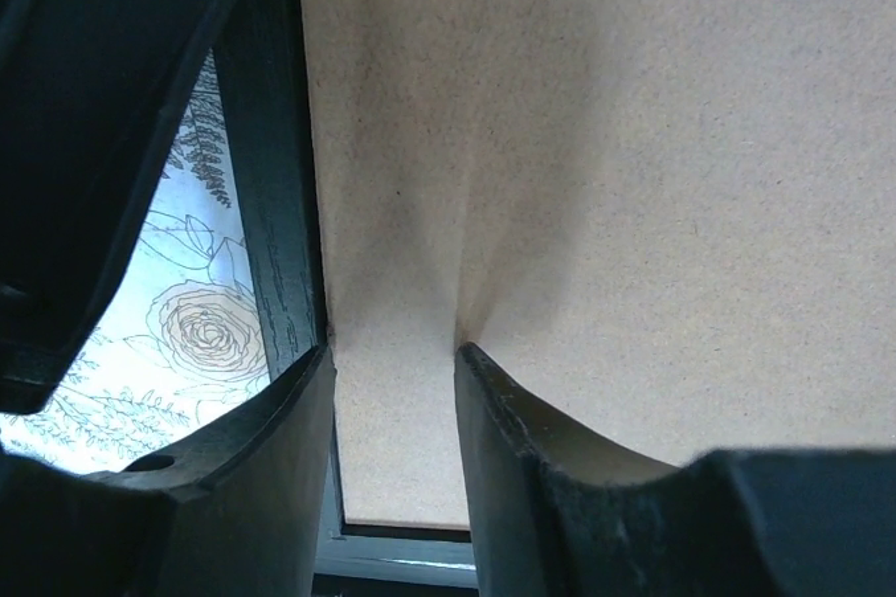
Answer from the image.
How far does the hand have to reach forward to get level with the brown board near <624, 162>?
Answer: The brown board near <624, 162> lies ahead of the gripper tips, along the gripper axis, by 1.4 centimetres.
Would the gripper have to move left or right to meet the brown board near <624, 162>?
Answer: Horizontally, the brown board near <624, 162> is offset from the gripper to the right.
